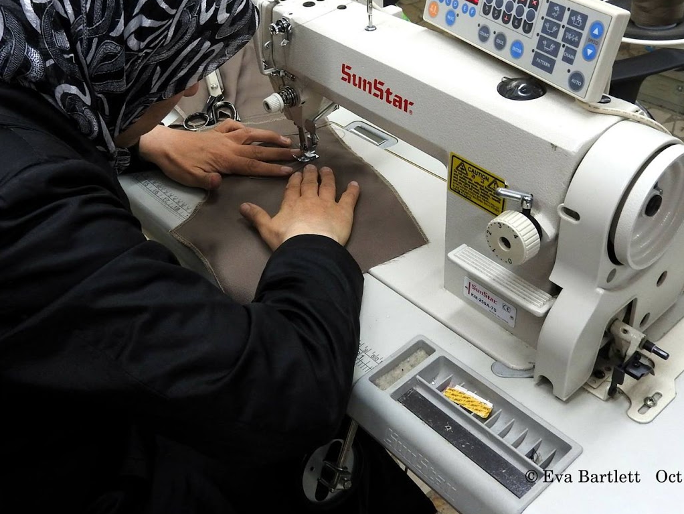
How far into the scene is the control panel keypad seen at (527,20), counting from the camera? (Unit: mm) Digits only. 984
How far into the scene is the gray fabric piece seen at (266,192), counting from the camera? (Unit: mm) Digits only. 1304
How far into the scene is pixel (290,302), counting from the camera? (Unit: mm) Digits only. 1005
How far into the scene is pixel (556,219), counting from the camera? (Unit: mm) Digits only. 948
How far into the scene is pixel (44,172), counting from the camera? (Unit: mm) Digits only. 867
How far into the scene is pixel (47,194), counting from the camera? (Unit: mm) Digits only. 866
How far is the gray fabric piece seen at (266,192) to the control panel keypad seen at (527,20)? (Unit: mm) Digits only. 436
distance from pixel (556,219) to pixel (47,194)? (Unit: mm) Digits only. 433
